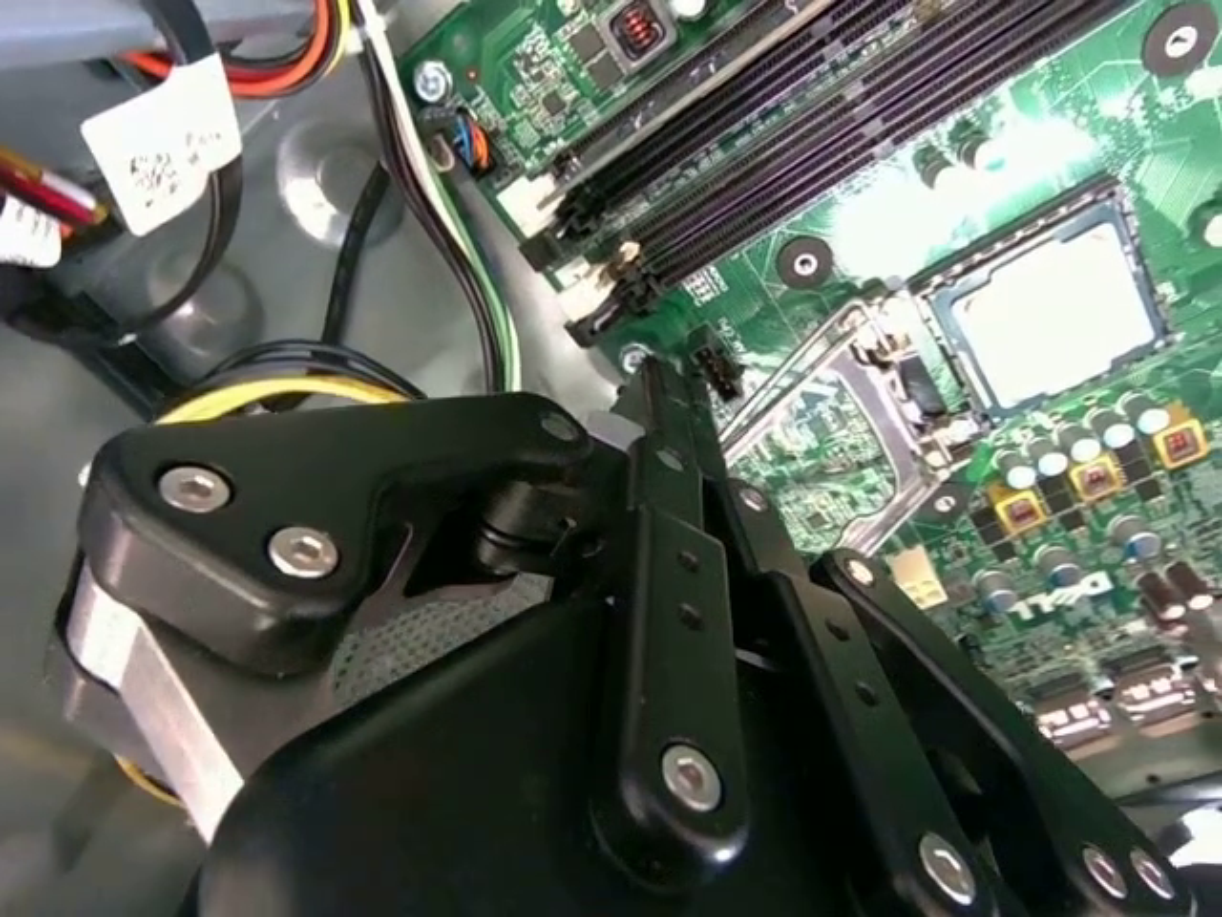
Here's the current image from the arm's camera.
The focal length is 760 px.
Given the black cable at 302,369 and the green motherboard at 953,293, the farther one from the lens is the green motherboard.
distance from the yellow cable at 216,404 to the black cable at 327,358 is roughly 2.2 centimetres
